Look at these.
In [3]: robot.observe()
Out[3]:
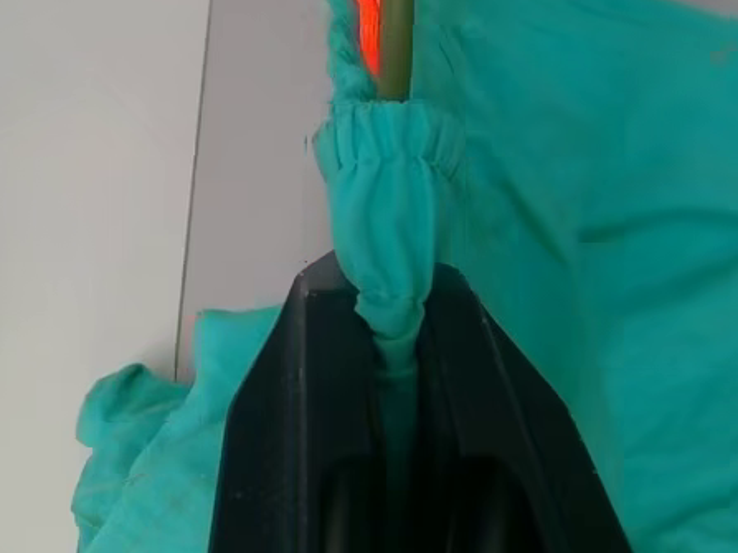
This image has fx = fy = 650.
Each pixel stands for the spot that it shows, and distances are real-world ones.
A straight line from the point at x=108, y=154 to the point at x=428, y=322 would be 36.2 centimeters long.
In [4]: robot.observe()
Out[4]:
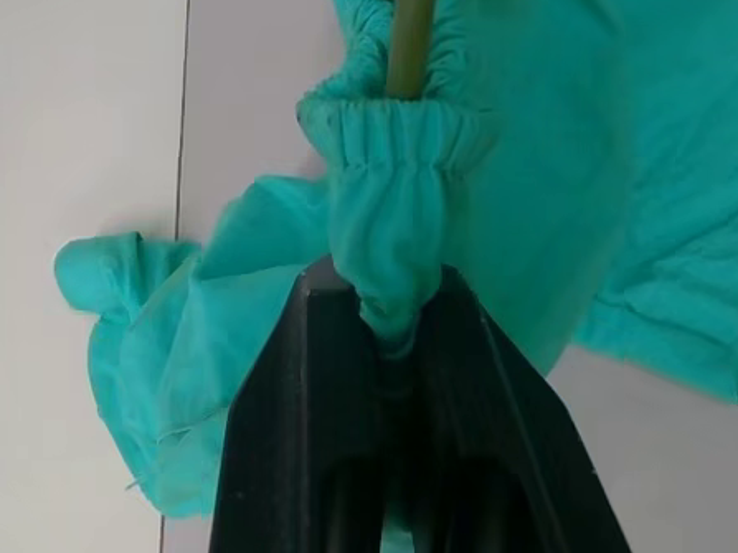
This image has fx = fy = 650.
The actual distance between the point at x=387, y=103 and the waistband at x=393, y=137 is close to 0.3 centimeters.
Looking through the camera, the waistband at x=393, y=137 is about 6.5 centimeters away.
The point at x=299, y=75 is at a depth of 29.5 centimeters.
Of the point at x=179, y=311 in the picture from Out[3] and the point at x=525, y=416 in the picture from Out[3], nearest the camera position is the point at x=525, y=416 in the picture from Out[3].
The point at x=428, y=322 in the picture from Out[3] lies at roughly 7.1 centimeters from the camera.
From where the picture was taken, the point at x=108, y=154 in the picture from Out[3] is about 38.2 centimeters away.
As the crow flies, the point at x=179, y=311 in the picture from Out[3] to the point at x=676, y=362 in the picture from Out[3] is 23.1 centimeters.
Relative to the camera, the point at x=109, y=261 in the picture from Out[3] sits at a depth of 36.1 centimeters.
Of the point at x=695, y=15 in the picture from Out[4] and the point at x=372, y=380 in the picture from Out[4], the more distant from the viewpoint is the point at x=695, y=15 in the picture from Out[4].
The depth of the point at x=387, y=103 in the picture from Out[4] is 6.4 centimeters.
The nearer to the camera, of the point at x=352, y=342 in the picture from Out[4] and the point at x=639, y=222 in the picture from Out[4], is the point at x=352, y=342 in the picture from Out[4].
